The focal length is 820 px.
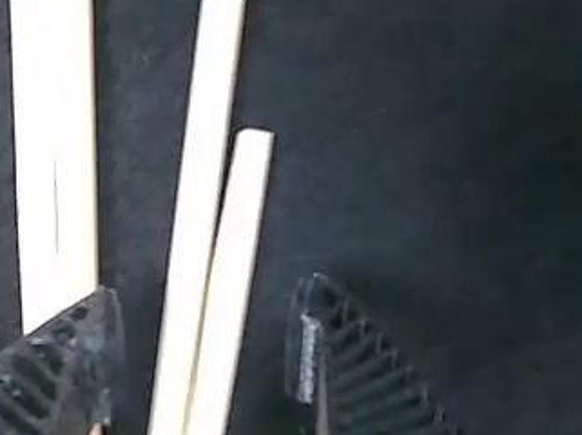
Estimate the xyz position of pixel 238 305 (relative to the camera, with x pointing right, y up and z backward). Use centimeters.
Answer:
(-0.9, -1.5, -13.8)

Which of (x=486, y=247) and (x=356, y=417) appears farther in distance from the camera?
(x=486, y=247)

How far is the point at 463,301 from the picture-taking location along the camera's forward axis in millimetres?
149

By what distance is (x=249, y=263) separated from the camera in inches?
5.39

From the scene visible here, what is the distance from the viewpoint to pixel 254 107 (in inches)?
5.21

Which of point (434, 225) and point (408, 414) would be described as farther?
point (434, 225)

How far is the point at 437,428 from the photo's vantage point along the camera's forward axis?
0.10 m

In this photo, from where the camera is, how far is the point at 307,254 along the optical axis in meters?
0.14

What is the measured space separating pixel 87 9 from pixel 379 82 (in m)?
0.05

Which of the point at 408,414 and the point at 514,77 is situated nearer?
the point at 408,414

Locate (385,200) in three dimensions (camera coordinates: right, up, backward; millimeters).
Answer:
(16, 3, -141)

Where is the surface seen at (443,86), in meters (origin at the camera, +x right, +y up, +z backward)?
(0.025, 0.022, -0.140)

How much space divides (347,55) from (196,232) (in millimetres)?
38

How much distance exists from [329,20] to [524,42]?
0.111ft

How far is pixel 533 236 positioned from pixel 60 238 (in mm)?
81

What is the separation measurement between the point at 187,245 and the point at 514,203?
57 millimetres

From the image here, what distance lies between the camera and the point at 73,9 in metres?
0.12

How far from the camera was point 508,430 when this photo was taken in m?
0.16

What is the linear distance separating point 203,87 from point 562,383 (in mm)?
85

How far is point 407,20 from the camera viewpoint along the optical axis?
0.14 meters

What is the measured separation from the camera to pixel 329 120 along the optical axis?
136 millimetres
